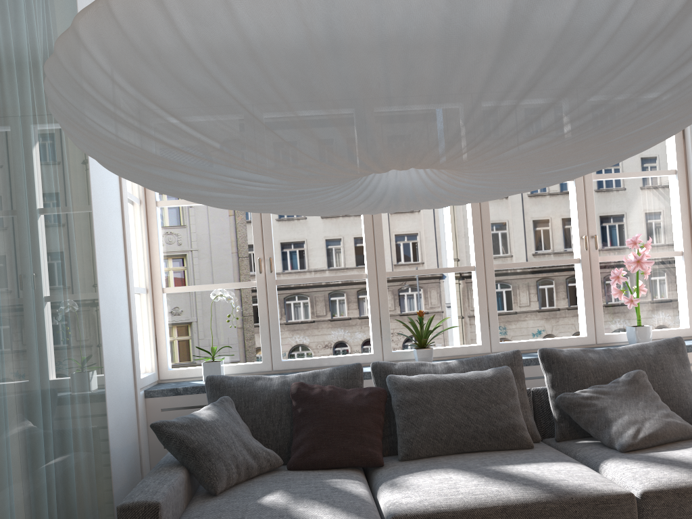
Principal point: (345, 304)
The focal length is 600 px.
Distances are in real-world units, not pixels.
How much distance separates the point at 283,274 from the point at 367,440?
58.0 metres

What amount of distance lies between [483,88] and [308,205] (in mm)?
706

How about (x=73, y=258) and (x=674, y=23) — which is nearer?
(x=674, y=23)

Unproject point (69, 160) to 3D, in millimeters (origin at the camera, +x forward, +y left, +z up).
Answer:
(2461, 1137, 593)

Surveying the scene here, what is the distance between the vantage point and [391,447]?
2981 millimetres

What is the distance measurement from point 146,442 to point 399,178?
2.42m

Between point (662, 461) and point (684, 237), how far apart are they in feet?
6.38

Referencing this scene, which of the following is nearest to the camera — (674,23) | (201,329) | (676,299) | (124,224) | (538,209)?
(674,23)

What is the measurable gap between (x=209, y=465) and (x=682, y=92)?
2177 millimetres

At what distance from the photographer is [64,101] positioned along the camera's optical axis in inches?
40.9

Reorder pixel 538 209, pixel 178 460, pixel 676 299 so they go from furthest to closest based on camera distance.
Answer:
pixel 538 209
pixel 676 299
pixel 178 460

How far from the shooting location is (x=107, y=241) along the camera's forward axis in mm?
2861

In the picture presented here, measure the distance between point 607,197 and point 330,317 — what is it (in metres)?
27.1

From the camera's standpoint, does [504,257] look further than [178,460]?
Yes

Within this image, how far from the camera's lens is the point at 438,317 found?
56444 mm

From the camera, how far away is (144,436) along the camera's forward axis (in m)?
3.26

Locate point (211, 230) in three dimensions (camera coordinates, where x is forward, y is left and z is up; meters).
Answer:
(60.17, 13.57, 7.42)

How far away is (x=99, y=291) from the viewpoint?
270 cm

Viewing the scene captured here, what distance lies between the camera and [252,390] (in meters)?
3.04

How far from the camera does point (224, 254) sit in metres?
60.1

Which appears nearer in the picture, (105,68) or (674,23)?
(674,23)

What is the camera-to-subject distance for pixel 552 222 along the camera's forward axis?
50795 mm

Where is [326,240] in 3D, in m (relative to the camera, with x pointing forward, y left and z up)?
(59.53, 1.99, 6.40)
